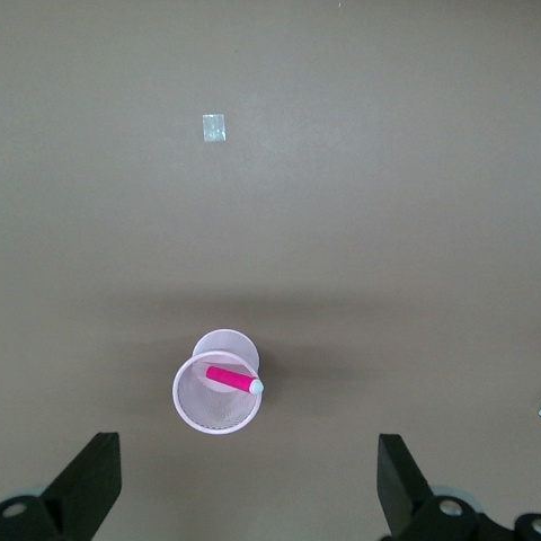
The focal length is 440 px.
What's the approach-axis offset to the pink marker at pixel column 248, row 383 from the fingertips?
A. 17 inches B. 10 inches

B

